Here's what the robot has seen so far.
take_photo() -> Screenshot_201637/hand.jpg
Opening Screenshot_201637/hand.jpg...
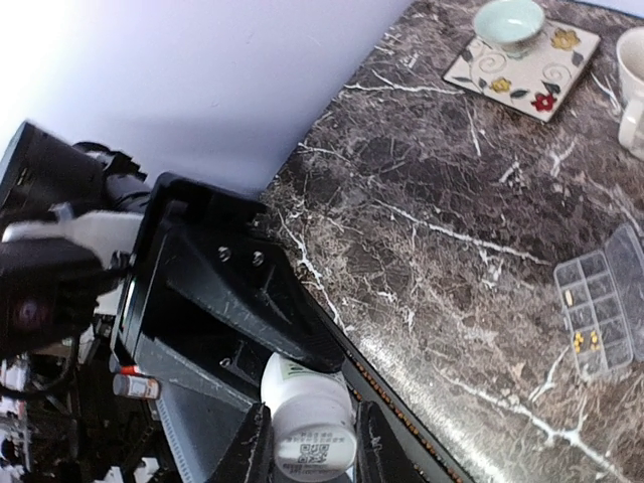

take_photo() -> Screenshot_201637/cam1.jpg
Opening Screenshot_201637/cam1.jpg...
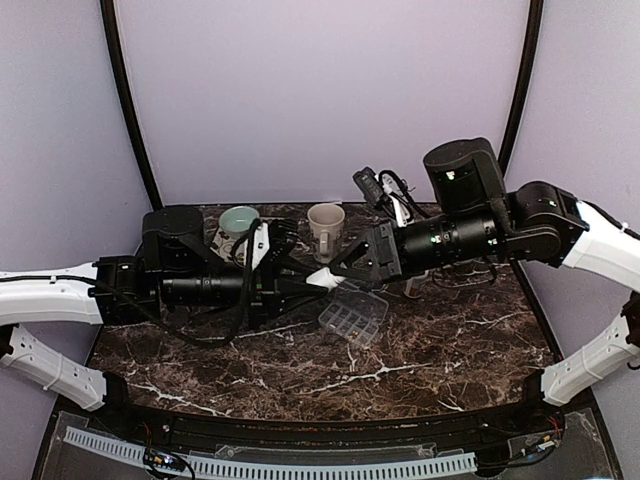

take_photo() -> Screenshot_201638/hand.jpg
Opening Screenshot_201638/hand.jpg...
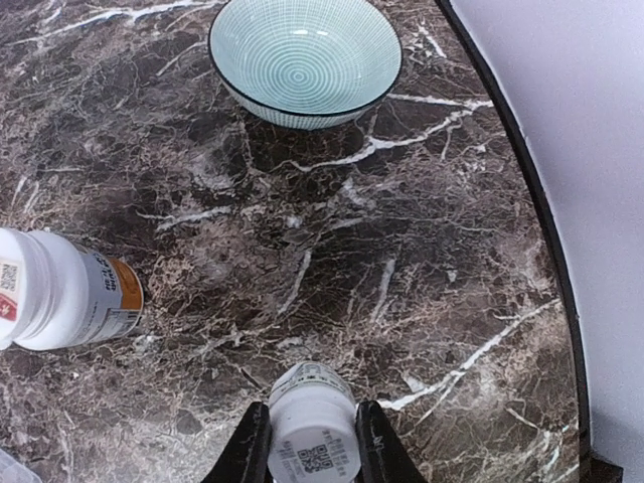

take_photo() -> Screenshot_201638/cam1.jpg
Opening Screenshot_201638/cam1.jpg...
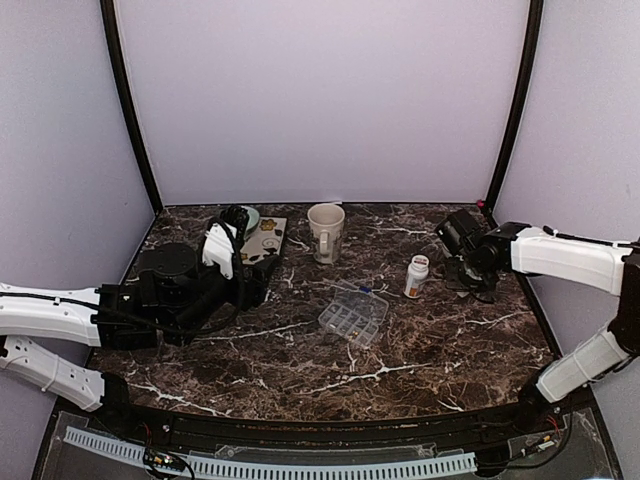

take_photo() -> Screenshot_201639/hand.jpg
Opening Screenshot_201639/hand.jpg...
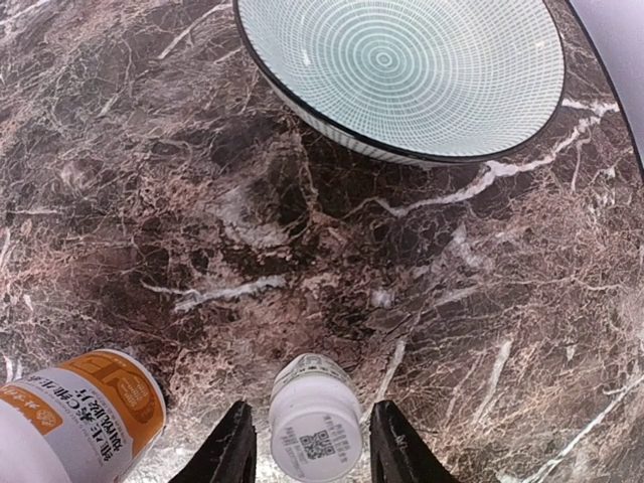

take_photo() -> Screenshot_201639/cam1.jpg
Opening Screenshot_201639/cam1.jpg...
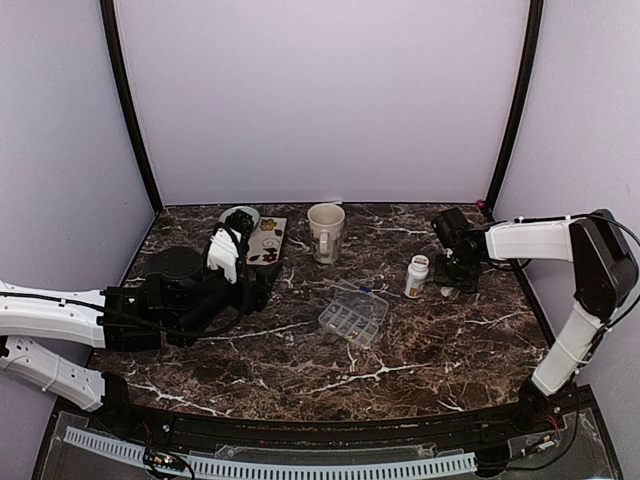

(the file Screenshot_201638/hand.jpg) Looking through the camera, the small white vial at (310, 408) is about eighty-six millimetres away.
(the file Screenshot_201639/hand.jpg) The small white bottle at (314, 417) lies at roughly eighty-two millimetres from the camera.
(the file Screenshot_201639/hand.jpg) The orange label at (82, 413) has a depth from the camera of seventy-six millimetres.
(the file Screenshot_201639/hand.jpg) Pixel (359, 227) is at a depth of one hundred thirty-eight millimetres.
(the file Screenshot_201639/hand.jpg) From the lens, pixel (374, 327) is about one hundred thirty-five millimetres away.
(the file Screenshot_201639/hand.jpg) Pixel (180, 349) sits one hundred thirty-one millimetres from the camera.
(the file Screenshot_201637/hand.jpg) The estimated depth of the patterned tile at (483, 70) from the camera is four hundred sixty-one millimetres.
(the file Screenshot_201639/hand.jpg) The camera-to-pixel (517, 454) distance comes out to one hundred thirty-four millimetres.
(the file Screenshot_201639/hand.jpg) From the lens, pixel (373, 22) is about one hundred twenty-five millimetres away.
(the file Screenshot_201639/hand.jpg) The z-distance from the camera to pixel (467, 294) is one hundred thirty-eight millimetres.
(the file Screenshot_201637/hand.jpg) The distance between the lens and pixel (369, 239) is five hundred eleven millimetres.
